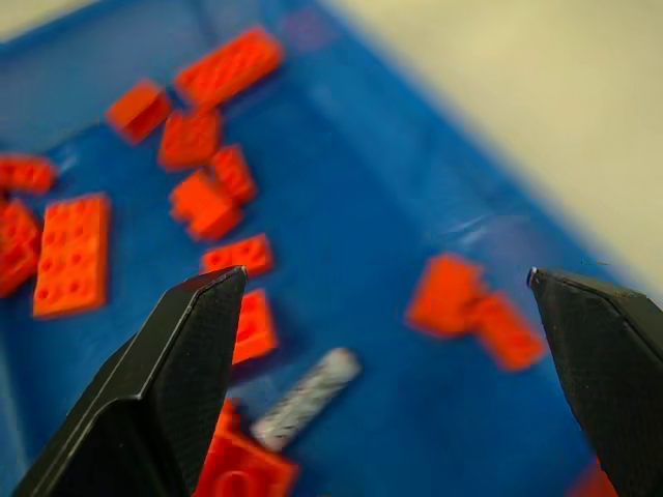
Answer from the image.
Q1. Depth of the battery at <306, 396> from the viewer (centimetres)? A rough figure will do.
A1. About 16 cm.

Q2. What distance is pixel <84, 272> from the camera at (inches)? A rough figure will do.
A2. Depth: 8 in.

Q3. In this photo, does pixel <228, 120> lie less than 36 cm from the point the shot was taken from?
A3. Yes

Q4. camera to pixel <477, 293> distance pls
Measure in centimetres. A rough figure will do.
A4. 16 cm, roughly.

